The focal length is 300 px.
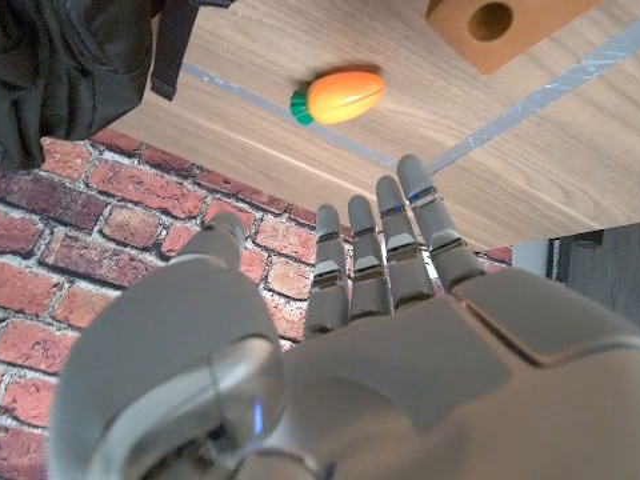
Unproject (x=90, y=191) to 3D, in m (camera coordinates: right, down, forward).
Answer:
(-0.398, -0.077, 0.515)

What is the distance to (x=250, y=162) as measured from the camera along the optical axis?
19.45 inches

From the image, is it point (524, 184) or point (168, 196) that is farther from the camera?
point (168, 196)

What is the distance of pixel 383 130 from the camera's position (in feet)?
1.049

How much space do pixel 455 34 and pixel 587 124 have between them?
16.0 centimetres

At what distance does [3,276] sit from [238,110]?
1.478 feet

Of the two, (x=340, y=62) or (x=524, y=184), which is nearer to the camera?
(x=340, y=62)

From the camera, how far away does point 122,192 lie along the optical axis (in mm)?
525

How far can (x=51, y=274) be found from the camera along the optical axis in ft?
1.556

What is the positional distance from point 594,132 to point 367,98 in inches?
7.40

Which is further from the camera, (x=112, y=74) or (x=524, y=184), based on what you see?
(x=524, y=184)

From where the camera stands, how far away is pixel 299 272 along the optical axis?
22.63 inches

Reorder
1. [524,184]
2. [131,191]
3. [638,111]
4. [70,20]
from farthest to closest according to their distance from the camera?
[131,191]
[524,184]
[638,111]
[70,20]

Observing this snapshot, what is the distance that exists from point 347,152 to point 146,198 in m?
0.380

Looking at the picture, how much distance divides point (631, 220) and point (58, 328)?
30.73 inches

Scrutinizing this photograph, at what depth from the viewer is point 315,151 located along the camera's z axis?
0.400 m

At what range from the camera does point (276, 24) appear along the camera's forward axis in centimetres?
24.4

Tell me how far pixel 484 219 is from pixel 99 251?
0.614 m

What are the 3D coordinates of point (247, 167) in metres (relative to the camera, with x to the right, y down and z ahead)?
(-0.126, -0.115, 0.517)

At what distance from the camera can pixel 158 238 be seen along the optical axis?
0.523 m

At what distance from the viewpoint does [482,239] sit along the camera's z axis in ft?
1.608

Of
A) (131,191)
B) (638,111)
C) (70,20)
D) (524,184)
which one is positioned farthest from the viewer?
(131,191)

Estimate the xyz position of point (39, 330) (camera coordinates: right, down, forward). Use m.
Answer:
(-0.432, 0.128, 0.452)
